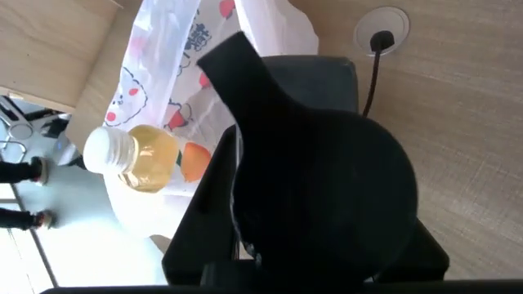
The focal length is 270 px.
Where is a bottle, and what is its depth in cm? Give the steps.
Position in the image: (136, 154)
Endpoints: (89, 136), (173, 169)
Span in pixels = √((173 - 89)² + (169 - 136)²) = 90 px
Physical span ≈ 7.2 cm
Depth = focal length × physical span / span in pixels = 270 × 7.2 / 90 = 21.6 cm
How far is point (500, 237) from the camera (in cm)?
20.1
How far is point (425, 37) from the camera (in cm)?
25.9
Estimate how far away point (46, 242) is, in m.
1.81
